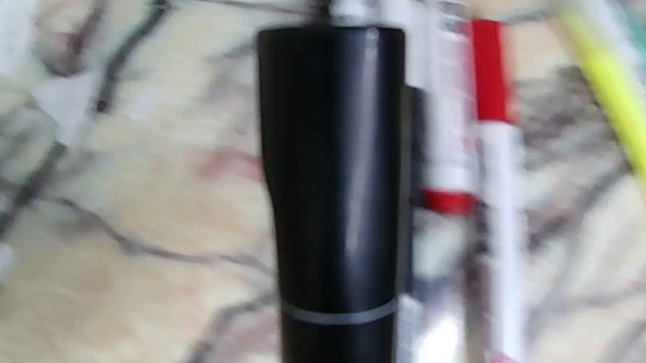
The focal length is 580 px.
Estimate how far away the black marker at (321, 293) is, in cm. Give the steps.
Actual span ~ 1.3 cm
Edges: (278, 295), (401, 290)
Apparent span = sqrt((401 - 278)**2 + (295 - 290)**2) = 123 px
Distance = focal length * actual span / apparent span = 580 * 1.3 / 123 = 6.1 cm
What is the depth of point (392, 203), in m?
0.060
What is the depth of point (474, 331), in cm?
20.5
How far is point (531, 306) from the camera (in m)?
0.212
